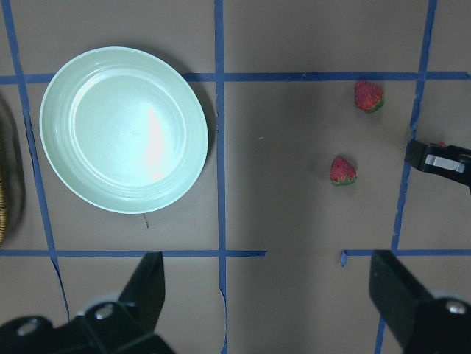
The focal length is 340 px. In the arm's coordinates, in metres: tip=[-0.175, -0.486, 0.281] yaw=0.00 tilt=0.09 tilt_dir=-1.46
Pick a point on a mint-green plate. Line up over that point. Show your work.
Mint-green plate: at (123, 130)
Where the gripper would land: (253, 140)
Error right in the image ≈ -0.159 m
Error up in the image ≈ 0.017 m
Image right, in the arm's axes = (cos(yaw), sin(yaw)) = (cos(0.00), sin(0.00)) = (1.000, 0.000)
Image up, in the arm's axes = (-sin(yaw), cos(yaw)) = (0.000, 1.000)
Move = error right * image right + error up * image up = -0.159 * (1.000, 0.000) + 0.017 * (0.000, 1.000) = (-0.159, 0.017) m
Goal = tip + move = (-0.175, -0.486) + (-0.159, 0.017) = (-0.334, -0.469) m
Length of the move = sqrt((-0.159)^2 + 0.017^2) = 0.160 m
Lined up before the move (within 0.02 m)? 0.160 >= 0.02, so no
